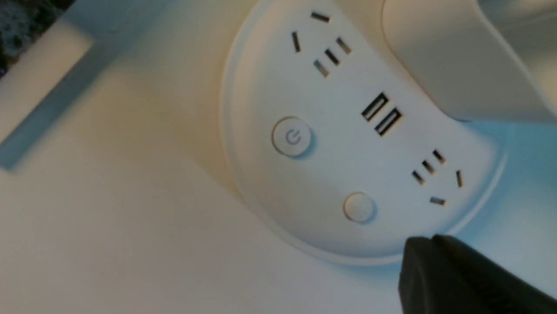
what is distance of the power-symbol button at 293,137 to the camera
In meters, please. 0.155m
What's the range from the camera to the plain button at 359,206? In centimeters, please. 16.3cm
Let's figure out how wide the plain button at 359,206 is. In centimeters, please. 1.4cm
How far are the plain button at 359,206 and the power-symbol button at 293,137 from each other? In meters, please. 0.040m
